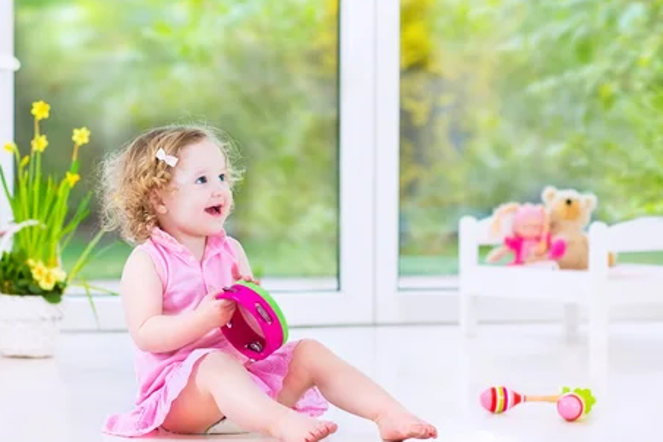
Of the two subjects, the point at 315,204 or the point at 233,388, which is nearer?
the point at 233,388

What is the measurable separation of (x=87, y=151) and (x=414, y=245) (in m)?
1.02

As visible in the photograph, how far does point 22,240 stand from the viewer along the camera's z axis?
4.94 m

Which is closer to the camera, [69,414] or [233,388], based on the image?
[233,388]

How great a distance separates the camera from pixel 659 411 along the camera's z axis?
348 centimetres

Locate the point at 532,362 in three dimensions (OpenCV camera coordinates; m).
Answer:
(0.45, 0.32, 4.60)

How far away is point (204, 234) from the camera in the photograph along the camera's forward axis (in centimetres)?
333

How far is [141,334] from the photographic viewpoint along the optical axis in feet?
10.3

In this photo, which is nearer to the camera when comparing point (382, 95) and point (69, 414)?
point (69, 414)

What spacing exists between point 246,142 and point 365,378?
2975 millimetres

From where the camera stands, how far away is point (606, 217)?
20.7 feet

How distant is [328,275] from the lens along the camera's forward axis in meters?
6.09

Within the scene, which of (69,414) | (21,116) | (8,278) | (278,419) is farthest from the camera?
(21,116)

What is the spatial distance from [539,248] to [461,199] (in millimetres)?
866

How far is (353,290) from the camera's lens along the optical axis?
598 cm

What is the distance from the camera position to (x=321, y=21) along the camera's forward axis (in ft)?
19.7

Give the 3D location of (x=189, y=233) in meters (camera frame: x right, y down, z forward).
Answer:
(-0.23, 0.02, 3.32)

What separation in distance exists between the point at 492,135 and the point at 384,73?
43 centimetres

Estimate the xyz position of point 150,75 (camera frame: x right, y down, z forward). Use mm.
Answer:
(-519, -417, 5884)

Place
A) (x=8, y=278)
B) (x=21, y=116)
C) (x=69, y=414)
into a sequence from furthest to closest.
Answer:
1. (x=21, y=116)
2. (x=8, y=278)
3. (x=69, y=414)

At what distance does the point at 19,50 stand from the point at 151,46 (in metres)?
0.38

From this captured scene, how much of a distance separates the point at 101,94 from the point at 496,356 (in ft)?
5.32

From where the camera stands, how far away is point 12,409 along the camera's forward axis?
3562mm
